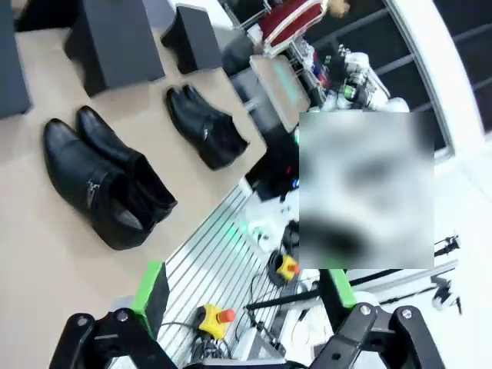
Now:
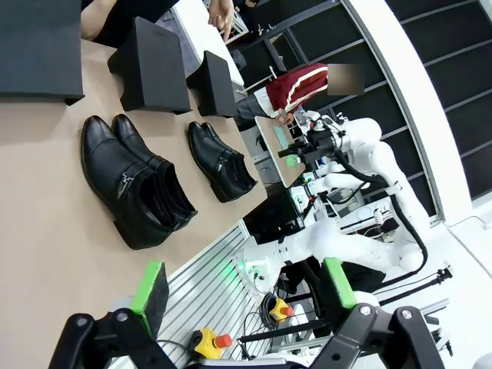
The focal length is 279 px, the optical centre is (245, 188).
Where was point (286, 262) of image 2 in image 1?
[289, 221]
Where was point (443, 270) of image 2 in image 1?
[451, 239]
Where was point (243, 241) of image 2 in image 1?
[244, 200]
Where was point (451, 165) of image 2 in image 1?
[459, 98]
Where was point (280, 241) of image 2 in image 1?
[282, 199]
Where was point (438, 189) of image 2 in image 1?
[447, 122]
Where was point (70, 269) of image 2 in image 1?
[55, 289]
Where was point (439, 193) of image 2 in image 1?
[448, 126]
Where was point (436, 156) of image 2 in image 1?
[443, 89]
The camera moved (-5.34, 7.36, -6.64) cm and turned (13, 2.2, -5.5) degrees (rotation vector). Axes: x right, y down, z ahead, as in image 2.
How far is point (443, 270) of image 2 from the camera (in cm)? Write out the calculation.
In image 1: (451, 239)
Lens distortion: too large to triangulate
Depth ≈ 57.5 cm
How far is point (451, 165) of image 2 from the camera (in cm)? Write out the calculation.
In image 1: (459, 98)
Lens distortion: too large to triangulate
Depth ≈ 360.7 cm
